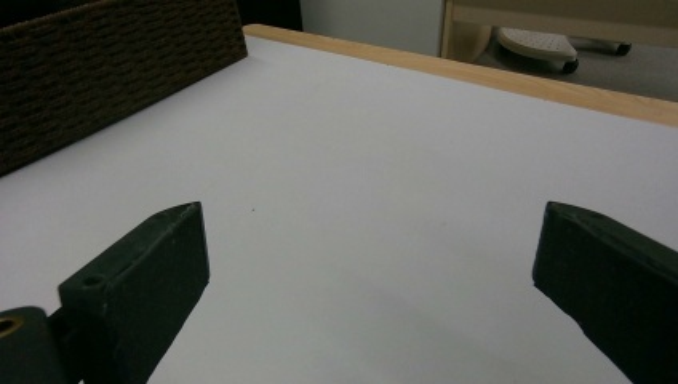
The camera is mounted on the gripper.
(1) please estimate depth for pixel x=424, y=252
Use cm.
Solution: 24.7 cm
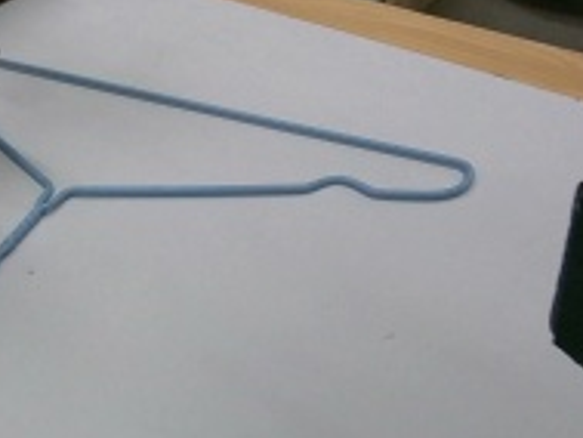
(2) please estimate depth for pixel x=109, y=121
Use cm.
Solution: 39.6 cm
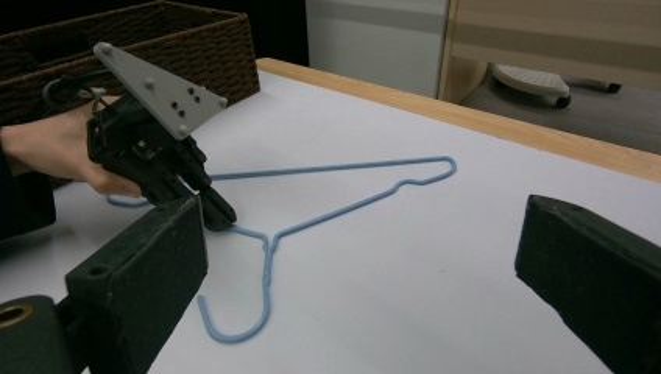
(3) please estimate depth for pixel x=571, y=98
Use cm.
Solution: 166.1 cm
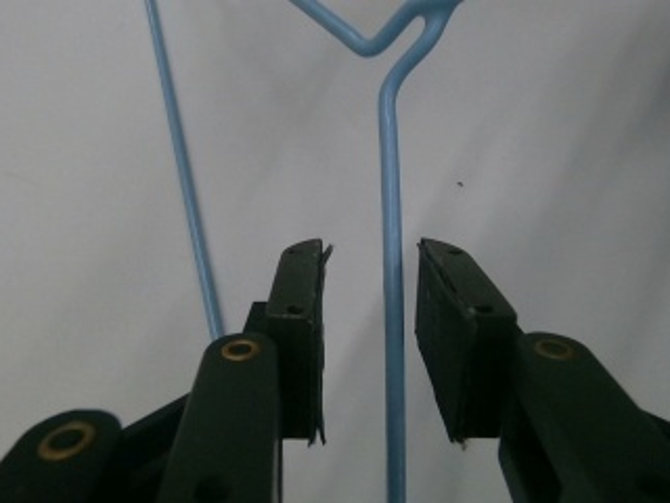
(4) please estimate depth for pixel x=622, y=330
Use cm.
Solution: 14.8 cm
